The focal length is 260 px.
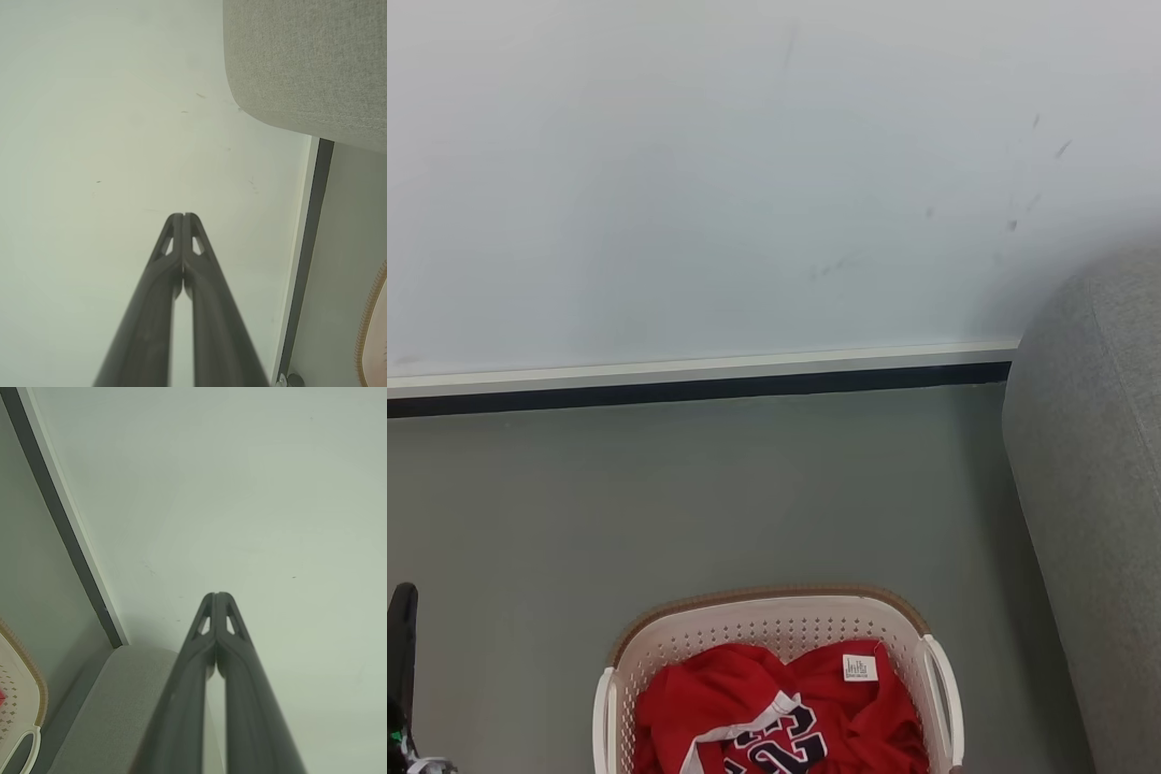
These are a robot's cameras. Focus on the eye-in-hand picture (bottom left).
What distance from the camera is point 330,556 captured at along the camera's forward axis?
617mm

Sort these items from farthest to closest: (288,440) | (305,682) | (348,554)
(305,682) > (348,554) > (288,440)

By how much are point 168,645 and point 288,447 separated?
0.635 meters

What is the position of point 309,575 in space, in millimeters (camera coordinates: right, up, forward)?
(302, 15, 648)

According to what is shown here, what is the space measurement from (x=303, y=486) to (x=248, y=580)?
0.858 ft

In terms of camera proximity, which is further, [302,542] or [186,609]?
[186,609]

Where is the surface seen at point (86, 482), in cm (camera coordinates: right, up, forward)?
(-23.4, 21.7, 59.6)

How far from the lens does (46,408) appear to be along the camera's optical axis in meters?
0.528

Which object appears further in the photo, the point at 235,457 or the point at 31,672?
the point at 235,457

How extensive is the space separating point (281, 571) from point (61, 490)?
1.830ft

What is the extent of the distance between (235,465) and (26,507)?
0.487 m

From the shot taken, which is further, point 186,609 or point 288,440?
point 186,609

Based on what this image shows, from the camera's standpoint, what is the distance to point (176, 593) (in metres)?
0.727

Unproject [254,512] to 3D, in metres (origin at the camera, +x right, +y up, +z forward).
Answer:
(0.144, 0.157, 0.590)

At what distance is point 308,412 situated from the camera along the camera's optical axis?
480 mm

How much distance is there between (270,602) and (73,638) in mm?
564

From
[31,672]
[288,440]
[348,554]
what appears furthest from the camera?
[348,554]

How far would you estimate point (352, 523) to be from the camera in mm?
571

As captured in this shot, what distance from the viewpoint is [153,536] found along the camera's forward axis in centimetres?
64.7

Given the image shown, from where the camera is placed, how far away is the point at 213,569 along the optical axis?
677 millimetres

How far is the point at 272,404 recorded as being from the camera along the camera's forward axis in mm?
483

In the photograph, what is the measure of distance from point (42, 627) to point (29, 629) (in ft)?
0.135

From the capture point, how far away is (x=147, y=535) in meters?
0.647
